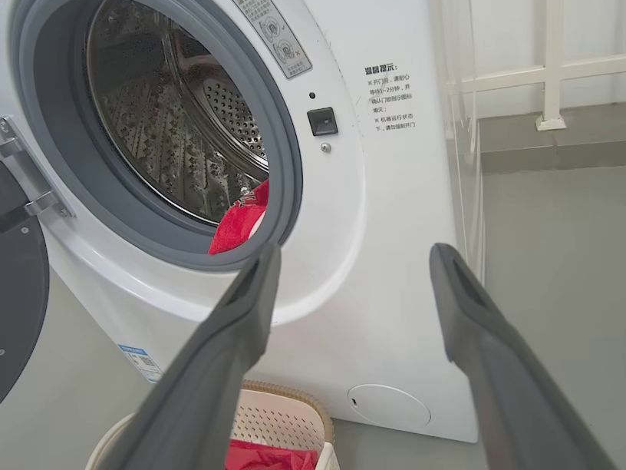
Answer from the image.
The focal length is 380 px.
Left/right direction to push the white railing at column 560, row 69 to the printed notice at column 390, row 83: left.
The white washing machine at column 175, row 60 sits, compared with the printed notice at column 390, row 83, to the left in the photo.
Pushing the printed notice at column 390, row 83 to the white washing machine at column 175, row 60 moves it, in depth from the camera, farther
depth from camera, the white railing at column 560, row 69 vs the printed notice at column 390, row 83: farther
